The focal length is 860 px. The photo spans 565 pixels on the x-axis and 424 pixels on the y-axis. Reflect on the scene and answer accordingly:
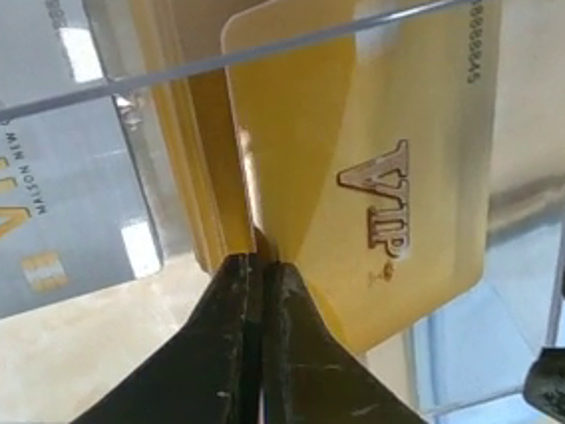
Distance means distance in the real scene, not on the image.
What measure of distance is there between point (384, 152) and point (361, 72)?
1.8 cm

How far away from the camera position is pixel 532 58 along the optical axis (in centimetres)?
20.4

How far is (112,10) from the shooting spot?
16.5cm

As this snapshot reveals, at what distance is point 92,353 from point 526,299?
4.79 inches

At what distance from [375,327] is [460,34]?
61 millimetres

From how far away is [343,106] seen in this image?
0.139m

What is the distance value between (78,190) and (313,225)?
6.1 centimetres

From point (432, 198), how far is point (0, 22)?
8.6cm

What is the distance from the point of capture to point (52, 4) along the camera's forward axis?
0.154 metres

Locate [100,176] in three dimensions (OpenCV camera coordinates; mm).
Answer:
(-39, -8, 185)

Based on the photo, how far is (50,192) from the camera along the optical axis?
0.602ft

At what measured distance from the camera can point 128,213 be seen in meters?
0.196

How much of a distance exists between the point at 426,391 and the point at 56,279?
12.1cm

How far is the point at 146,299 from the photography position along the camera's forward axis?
22.1 centimetres

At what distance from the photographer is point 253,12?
0.125m

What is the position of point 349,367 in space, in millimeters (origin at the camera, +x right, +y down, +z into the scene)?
(7, 17, 96)

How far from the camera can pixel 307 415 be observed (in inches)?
3.22

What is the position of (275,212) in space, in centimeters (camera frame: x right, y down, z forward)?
(-0.1, 0.0, 14.5)
